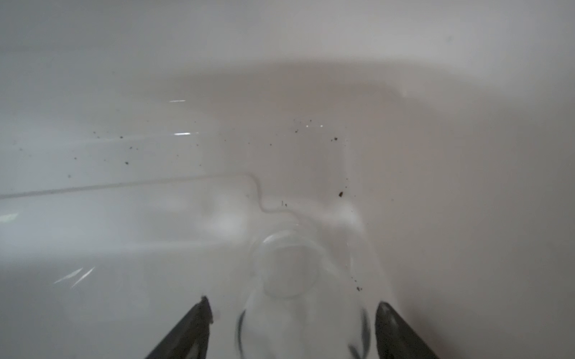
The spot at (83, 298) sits 120 millimetres from the camera.
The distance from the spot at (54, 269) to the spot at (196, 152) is 85 millimetres.
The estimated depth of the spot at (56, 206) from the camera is 112 millimetres.
